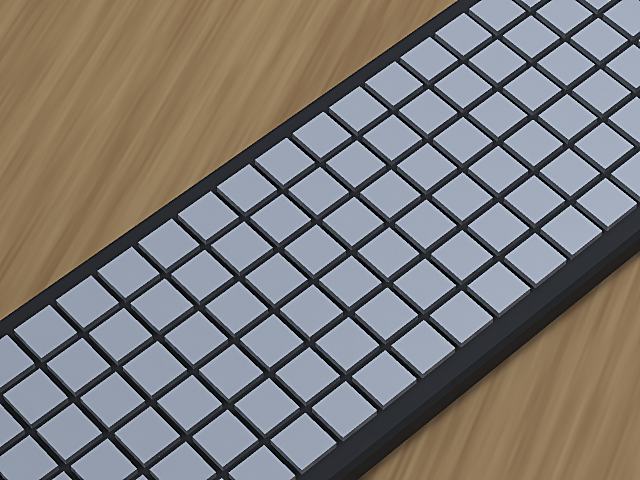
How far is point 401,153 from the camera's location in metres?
0.749

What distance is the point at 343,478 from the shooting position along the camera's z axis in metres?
0.675

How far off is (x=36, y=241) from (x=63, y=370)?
72mm

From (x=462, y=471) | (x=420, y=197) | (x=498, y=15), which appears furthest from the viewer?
(x=498, y=15)

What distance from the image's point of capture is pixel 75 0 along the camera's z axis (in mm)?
817

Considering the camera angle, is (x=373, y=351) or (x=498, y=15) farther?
(x=498, y=15)

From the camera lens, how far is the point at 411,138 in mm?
754

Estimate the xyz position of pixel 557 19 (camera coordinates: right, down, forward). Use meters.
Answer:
(0.095, -0.088, 0.789)

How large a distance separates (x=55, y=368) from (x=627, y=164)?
0.748 ft

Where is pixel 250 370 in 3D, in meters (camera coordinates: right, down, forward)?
(-0.024, 0.046, 0.693)

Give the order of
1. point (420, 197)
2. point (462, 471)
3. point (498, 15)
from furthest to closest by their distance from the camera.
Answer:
point (498, 15)
point (420, 197)
point (462, 471)

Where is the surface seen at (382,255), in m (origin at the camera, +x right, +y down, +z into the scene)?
(0.023, 0.006, 0.722)

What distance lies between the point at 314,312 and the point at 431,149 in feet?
0.284

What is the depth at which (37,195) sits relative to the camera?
2.489 ft

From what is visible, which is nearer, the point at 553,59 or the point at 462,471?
the point at 462,471

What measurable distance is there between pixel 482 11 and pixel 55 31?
17.4 cm

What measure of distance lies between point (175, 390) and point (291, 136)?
4.80 inches

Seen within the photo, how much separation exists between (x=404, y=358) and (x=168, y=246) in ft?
0.321

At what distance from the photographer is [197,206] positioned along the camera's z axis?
735 mm

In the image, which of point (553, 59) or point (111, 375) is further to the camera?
point (553, 59)

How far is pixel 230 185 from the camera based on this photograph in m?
0.740

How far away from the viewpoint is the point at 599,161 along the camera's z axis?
74.7 cm

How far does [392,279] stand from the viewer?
719mm
